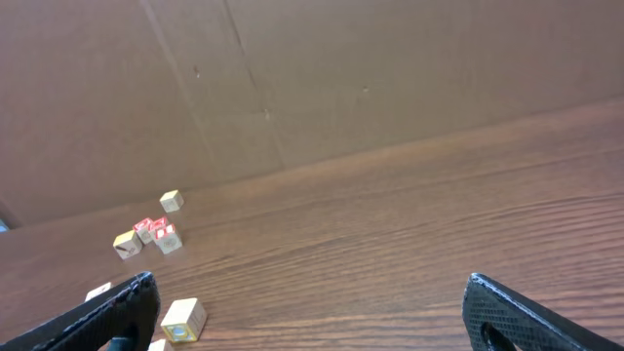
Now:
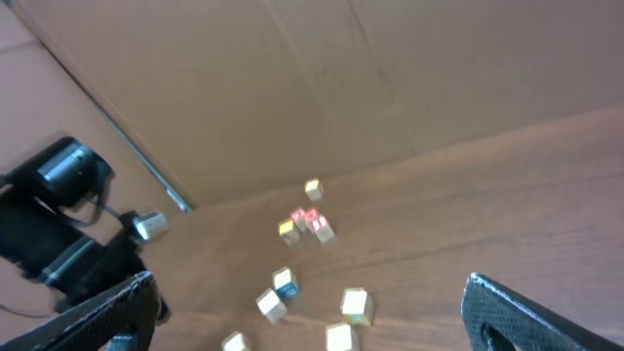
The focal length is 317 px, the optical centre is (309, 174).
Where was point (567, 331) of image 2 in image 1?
on the gripper
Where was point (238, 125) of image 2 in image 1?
[87, 120]
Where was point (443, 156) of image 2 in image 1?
[309, 170]
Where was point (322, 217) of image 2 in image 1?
[169, 226]
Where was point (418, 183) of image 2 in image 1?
[281, 194]
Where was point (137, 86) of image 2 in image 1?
out of view
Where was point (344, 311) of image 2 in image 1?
[163, 325]
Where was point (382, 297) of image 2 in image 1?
[218, 307]
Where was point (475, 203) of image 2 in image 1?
[330, 209]
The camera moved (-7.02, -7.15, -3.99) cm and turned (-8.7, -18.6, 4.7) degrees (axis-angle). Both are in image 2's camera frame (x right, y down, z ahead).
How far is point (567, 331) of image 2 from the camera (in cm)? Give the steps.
Same point in image 1: it moves with the camera, so can't triangulate
Estimated depth ≈ 6.1 cm
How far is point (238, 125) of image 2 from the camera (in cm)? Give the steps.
Same point in image 1: (87, 120)
Lens distortion: small
Without the rotation = (87, 120) rotated by (8.7, 18.6, -4.7) degrees = (207, 93)
Disparity in y = 93 − 125 = -32 px
Pixels from centre = 93 − 174 = -81 px
Depth = (focal length × move down − pixels from centre × move ahead) / disparity = (317 × (-7.15) − (-81) × (-3.99)) / (-32) = (-2266.55 − 323.19) / (-32) = -2589.74 / (-32) = 80.9 cm
